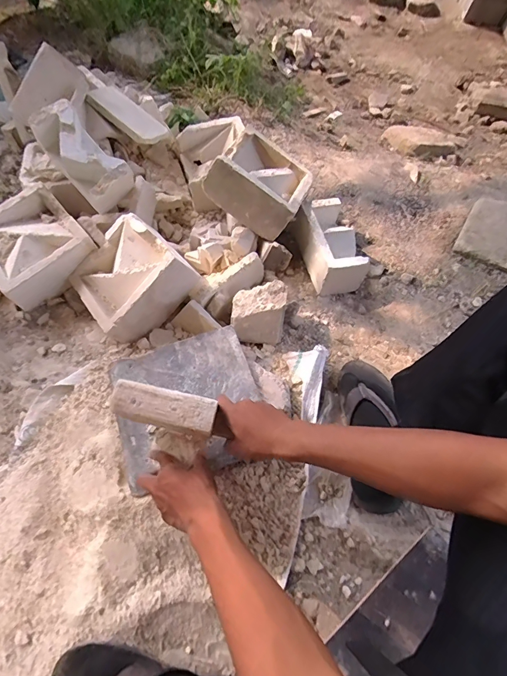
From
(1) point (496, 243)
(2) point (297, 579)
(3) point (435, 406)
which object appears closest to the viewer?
(3) point (435, 406)

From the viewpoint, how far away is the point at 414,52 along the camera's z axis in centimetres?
191.6

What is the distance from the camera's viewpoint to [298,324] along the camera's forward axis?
33.25 inches

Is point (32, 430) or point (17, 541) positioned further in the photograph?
point (32, 430)

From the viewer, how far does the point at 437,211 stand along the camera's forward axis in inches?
40.23

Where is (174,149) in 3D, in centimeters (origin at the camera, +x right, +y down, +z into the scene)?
(-21.7, -51.7, 105.9)

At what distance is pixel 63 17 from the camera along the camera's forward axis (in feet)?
4.640

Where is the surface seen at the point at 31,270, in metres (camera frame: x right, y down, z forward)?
(-0.446, -0.135, 0.776)

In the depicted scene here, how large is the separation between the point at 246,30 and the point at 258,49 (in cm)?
9.6

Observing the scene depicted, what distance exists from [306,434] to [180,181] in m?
0.804

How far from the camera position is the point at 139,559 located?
1.855 ft

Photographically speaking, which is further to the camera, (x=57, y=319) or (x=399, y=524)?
(x=57, y=319)

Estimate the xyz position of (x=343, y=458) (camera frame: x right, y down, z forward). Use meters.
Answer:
(0.102, 0.136, 0.436)

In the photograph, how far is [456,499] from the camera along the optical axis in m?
0.364

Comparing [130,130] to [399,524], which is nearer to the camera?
[399,524]

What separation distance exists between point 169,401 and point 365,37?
2264 mm

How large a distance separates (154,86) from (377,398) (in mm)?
1172

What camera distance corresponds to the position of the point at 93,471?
0.616m

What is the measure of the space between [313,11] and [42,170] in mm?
1863

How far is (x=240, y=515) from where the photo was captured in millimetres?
606

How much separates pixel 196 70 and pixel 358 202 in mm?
741

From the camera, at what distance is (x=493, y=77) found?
1.877 meters

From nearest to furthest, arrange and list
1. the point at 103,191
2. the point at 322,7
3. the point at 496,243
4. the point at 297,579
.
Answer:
1. the point at 297,579
2. the point at 103,191
3. the point at 496,243
4. the point at 322,7
